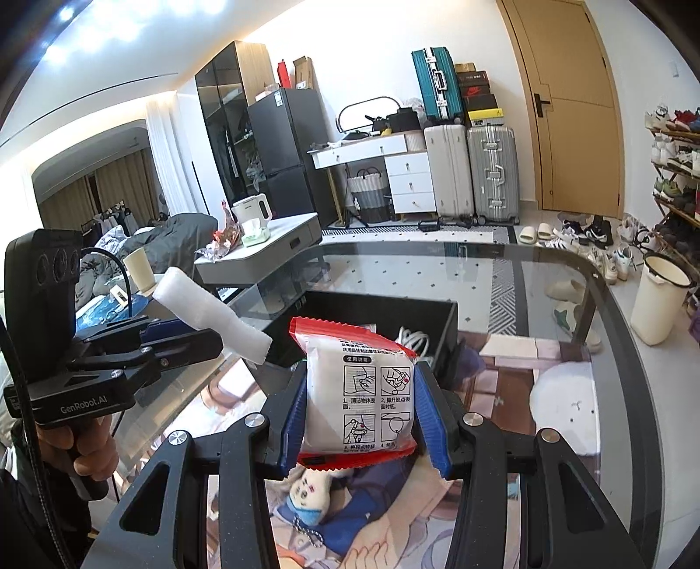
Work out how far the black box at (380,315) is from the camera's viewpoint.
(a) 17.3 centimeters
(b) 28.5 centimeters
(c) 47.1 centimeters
b
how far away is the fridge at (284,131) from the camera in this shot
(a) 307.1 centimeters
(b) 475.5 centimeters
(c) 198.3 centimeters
c
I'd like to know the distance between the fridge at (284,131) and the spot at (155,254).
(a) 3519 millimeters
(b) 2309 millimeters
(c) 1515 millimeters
c
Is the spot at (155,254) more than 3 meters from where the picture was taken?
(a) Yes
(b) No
b
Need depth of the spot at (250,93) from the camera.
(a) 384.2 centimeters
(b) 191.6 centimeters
b
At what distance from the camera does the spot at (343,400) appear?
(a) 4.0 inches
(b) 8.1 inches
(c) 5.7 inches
a
